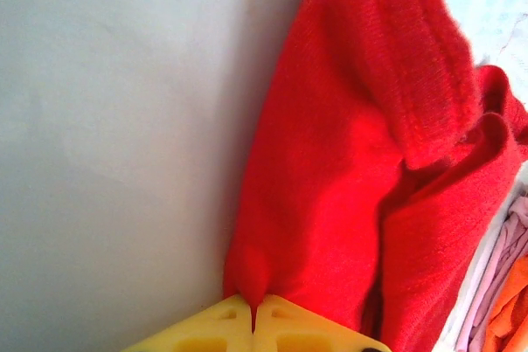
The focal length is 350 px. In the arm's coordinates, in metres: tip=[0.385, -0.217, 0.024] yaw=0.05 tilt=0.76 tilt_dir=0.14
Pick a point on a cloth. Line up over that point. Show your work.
Cloth: at (336, 177)
Spot straight below the gripper: (243, 305)
Error right in the image ≈ 0.015 m
Error up in the image ≈ 0.038 m
Image right, in the arm's axes = (cos(yaw), sin(yaw)) = (cos(0.05), sin(0.05)) = (0.999, 0.050)
Image up, in the arm's axes = (-sin(yaw), cos(yaw)) = (-0.050, 0.999)
Move = error right × image right + error up × image up = 0.015 × (0.999, 0.050) + 0.038 × (-0.050, 0.999) = (0.013, 0.039) m
Target = tip + move = (0.385, -0.217) + (0.013, 0.039) = (0.398, -0.178) m
Length of the move = √(0.013² + 0.039²) = 0.041 m
Lined up before moving (within 0.02 m)? 0.041 ≥ 0.02, so no
